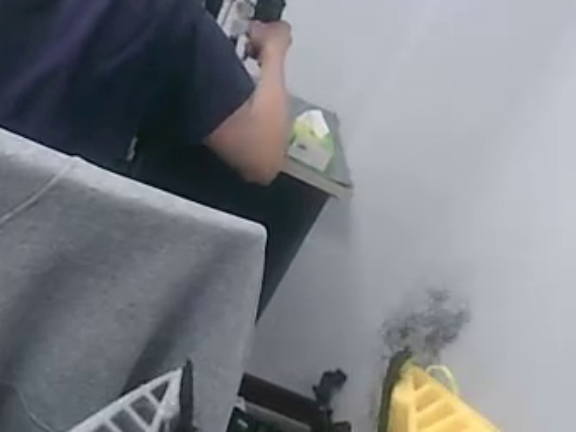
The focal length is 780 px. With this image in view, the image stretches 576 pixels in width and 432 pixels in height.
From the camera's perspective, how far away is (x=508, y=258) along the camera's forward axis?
1547mm

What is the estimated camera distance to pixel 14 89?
0.92 m

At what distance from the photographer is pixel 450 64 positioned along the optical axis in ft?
7.06

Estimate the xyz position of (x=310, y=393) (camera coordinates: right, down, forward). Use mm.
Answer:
(63, 507, 2185)

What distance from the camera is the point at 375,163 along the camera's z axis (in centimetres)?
234.4

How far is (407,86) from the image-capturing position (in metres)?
2.36

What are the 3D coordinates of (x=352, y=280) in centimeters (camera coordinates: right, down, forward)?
(18.0, 18.1, 214.3)

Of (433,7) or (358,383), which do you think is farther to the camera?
(433,7)

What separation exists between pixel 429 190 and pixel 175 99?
1092 mm

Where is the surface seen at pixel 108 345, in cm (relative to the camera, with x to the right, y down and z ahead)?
(-16.5, 11.9, 70.1)

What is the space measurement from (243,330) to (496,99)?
1.32m

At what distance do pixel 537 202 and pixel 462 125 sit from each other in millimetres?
465

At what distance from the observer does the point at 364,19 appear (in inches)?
90.79

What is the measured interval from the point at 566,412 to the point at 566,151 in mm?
555

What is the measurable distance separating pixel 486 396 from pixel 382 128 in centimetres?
115.1

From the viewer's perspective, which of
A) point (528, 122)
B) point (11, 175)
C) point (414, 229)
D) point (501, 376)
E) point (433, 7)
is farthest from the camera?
point (433, 7)

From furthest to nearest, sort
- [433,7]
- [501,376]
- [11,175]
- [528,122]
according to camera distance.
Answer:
[433,7]
[528,122]
[501,376]
[11,175]

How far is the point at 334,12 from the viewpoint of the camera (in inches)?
91.05

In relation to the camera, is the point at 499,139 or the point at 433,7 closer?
the point at 499,139

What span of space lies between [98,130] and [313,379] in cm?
136.8

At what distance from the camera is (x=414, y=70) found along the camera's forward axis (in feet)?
7.72

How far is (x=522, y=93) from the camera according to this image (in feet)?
5.89

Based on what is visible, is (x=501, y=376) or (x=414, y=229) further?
(x=414, y=229)
